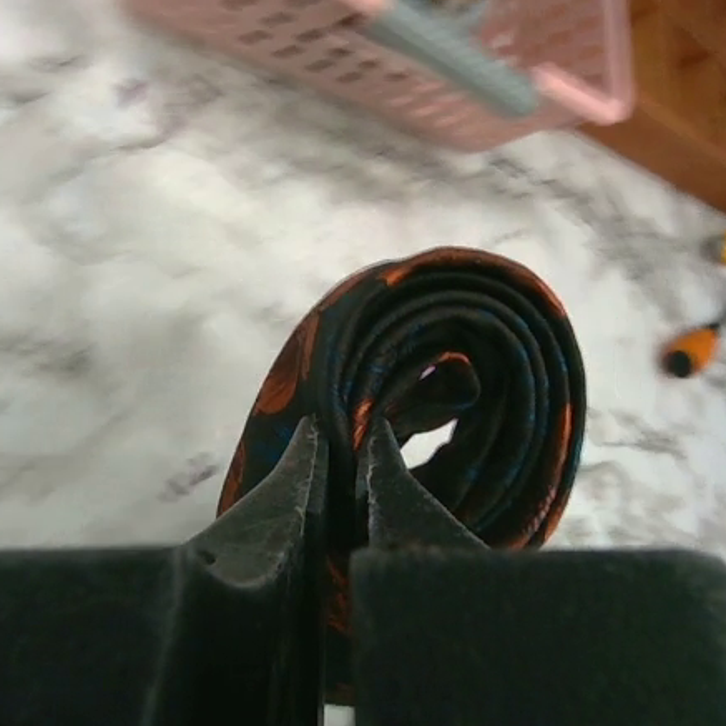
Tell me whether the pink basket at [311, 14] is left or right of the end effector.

left

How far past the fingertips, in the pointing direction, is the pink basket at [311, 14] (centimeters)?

14.4

